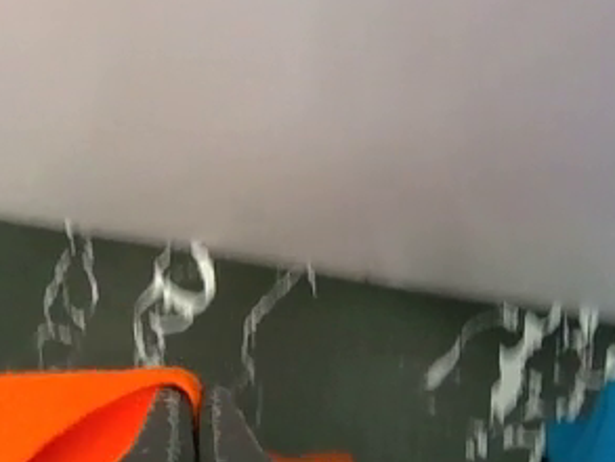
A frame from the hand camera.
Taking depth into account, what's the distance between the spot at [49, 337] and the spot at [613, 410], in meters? Close to 0.207 m.
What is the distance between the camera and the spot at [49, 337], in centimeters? The spot at [49, 337] sits about 32.1 cm away.
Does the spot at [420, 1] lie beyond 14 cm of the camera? Yes.
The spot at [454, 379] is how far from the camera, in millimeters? Roughly 300 mm.
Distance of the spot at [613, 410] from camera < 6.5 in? No.
